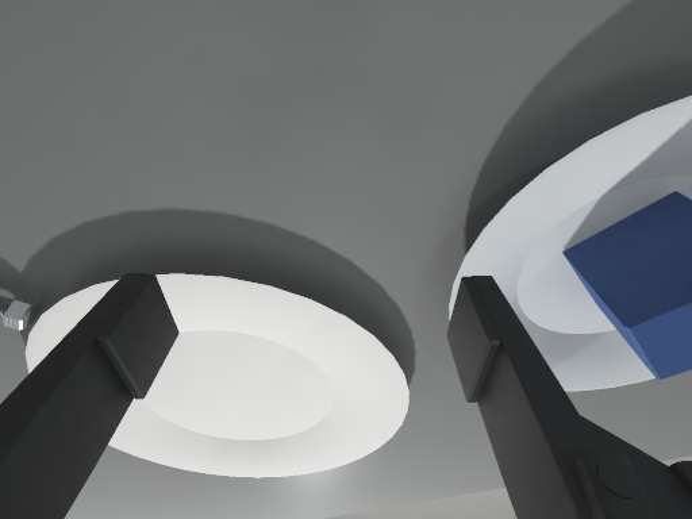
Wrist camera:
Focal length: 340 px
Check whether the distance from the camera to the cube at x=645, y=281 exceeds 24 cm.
no

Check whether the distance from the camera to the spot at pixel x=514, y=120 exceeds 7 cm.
yes

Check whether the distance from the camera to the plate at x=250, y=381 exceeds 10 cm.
yes

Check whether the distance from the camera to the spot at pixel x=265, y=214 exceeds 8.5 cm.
yes

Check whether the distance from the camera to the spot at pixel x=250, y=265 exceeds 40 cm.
no

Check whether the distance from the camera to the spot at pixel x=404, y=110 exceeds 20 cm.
no

